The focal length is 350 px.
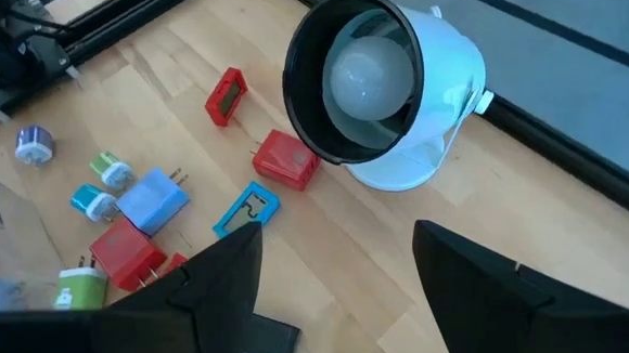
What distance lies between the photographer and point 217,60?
1.548ft

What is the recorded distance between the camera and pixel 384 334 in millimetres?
292

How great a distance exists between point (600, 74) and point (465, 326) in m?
1.771

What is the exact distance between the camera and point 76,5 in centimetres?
57.6

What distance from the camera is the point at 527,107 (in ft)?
4.483

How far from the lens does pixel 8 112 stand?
0.465m

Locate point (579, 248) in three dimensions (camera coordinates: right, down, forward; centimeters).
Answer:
(22.9, 6.2, 30.5)

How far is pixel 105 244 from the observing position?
333mm

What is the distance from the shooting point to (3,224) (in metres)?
0.300

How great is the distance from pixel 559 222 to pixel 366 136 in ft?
0.649

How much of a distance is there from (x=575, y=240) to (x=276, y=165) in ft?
0.911

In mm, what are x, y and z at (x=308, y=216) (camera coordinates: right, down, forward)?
(-6, 39, 350)

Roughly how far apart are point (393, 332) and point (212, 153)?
0.866 feet

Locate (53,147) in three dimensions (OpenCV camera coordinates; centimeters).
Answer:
(-32.9, -3.6, 43.4)

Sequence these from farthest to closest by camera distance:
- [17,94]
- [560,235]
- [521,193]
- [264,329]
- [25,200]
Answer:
[17,94] → [25,200] → [521,193] → [560,235] → [264,329]

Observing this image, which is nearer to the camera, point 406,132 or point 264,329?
point 406,132

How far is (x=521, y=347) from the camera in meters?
0.062

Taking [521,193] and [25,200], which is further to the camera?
[25,200]

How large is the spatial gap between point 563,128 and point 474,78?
1316 millimetres

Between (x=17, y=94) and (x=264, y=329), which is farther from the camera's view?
(x=17, y=94)

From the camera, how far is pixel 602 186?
31.9 centimetres

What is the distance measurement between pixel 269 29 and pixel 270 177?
239mm

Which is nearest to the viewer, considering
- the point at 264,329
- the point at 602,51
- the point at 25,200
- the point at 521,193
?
the point at 264,329
